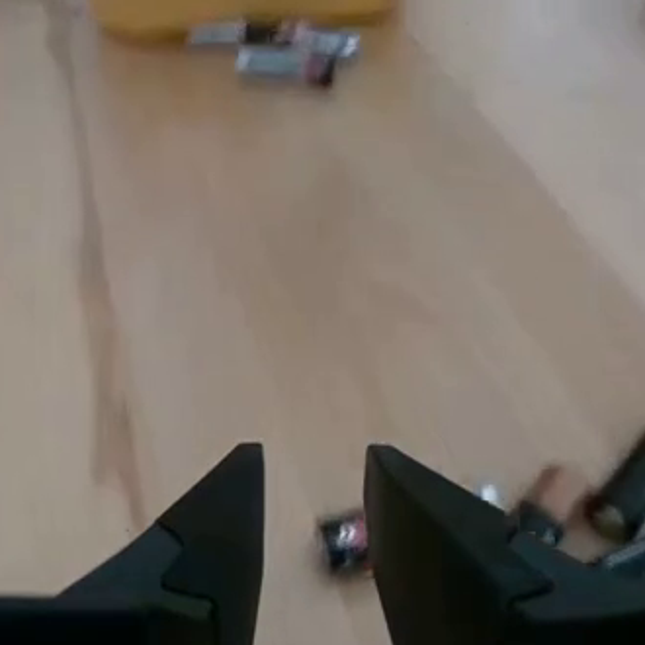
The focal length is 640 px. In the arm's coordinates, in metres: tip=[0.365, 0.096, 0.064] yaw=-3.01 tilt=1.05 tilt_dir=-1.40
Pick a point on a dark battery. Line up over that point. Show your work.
Dark battery: at (626, 501)
Where the gripper would land: (319, 601)
Offset right in the picture ≈ 0.083 m
Offset up in the picture ≈ 0.022 m
Picture right, in the arm's axes = (cos(yaw), sin(yaw)) = (cos(-3.01), sin(-3.01)) = (-0.991, -0.131)
Picture up, in the arm's axes = (-sin(yaw), cos(yaw)) = (0.131, -0.991)
Move = offset right * picture right + offset up * picture up = 0.083 * (-0.991, -0.131) + 0.022 * (0.131, -0.991) = (-0.079, -0.033) m
New position = tip + move = (0.365, 0.096) + (-0.079, -0.033) = (0.286, 0.063) m
Distance to move = sqrt((-0.079)^2 + (-0.033)^2) = 0.086 m
Lined up before the move (within 0.02 m)? 0.086 >= 0.02, so no
